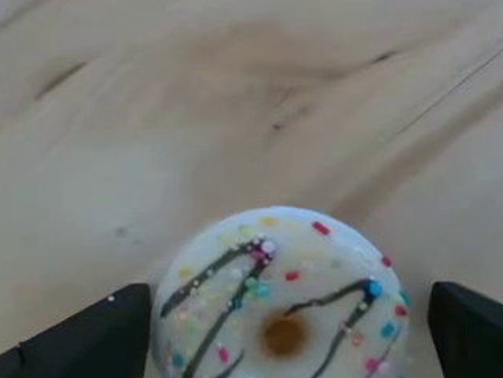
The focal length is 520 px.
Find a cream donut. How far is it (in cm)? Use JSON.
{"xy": [281, 324], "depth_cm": 8.9}
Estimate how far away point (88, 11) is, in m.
0.107
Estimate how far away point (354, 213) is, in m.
0.106
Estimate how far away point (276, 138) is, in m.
0.106
